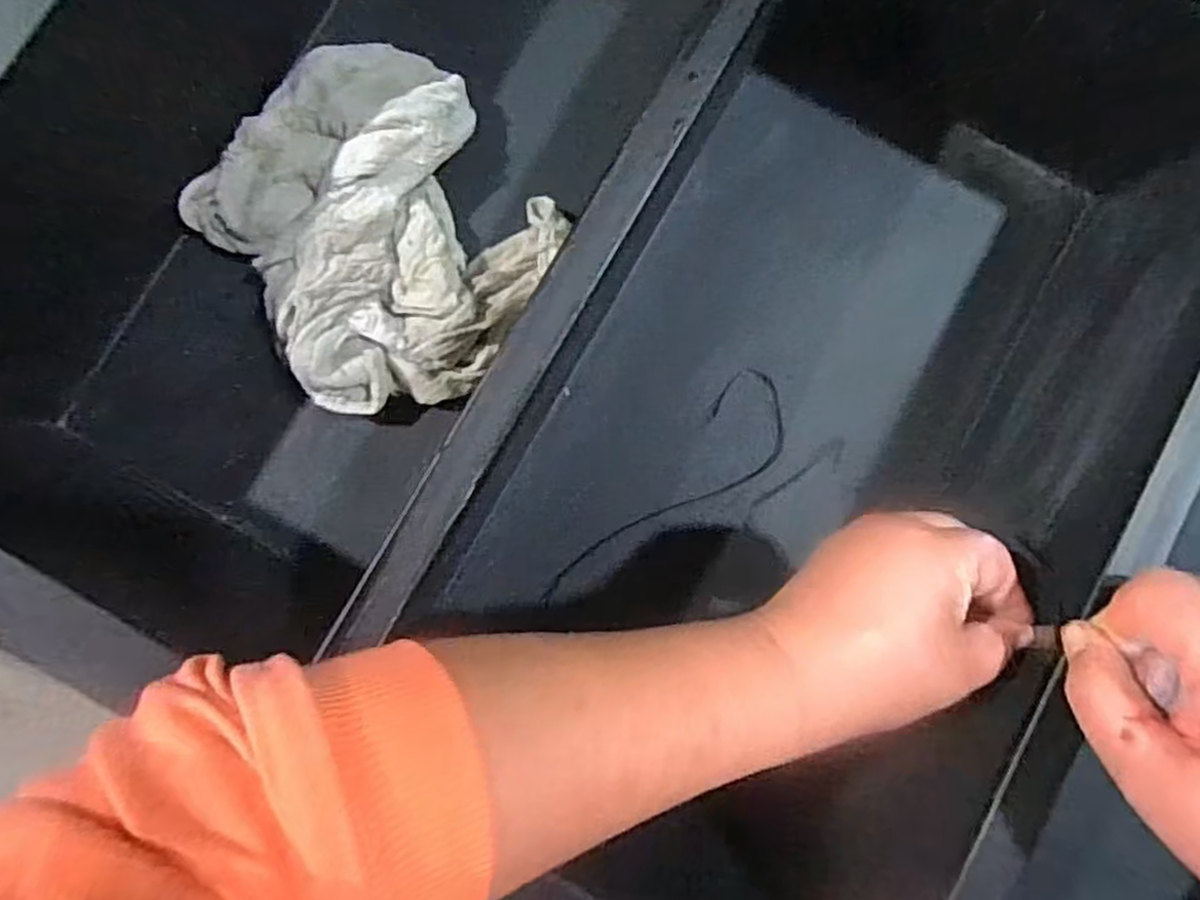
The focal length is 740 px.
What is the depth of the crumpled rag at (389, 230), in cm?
44.3
